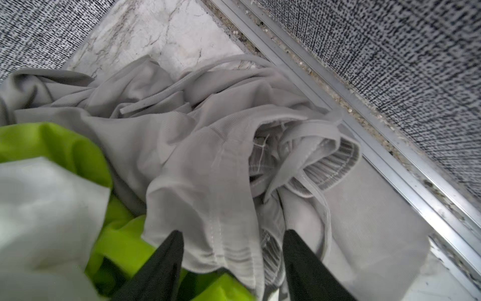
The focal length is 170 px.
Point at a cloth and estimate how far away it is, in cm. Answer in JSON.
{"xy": [183, 135], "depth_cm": 12.7}
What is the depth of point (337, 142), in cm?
9.3
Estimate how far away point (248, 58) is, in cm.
18.6
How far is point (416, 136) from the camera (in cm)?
17.2
